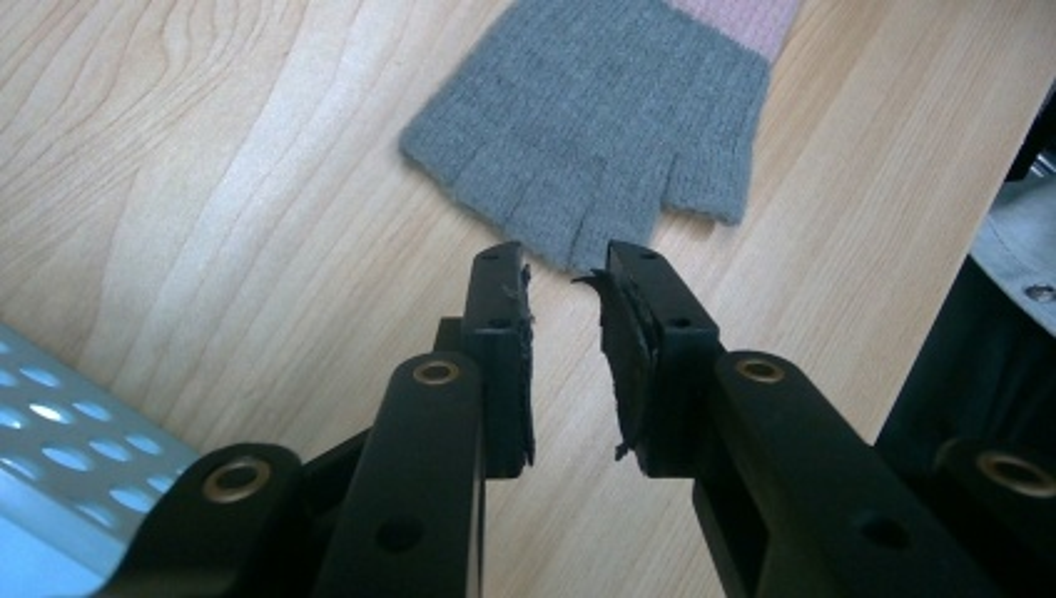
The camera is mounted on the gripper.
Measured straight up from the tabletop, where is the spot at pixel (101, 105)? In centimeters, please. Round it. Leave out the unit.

0

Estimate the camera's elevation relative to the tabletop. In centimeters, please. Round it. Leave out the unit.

18

